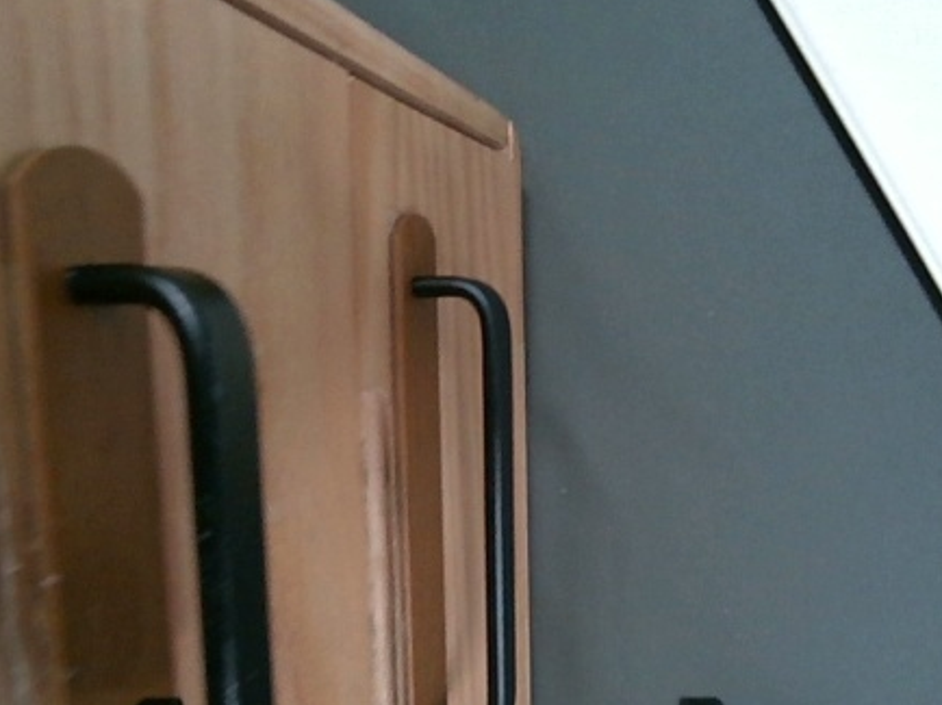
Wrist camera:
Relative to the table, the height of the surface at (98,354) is 283 millimeters.
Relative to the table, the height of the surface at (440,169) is 106 millimeters.
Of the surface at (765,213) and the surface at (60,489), the surface at (765,213) is lower.
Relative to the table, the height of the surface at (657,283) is 0 millimeters.
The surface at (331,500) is 197 millimeters above the table.
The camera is 406 millimeters above the table.
